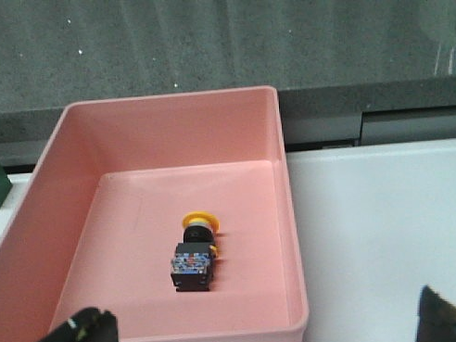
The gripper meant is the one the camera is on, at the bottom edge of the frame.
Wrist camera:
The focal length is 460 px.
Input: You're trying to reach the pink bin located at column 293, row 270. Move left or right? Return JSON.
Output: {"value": "right"}
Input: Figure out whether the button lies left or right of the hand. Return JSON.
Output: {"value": "left"}
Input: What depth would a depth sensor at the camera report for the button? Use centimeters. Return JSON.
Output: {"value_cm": 44.2}
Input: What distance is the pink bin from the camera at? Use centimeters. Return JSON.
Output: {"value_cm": 35.6}
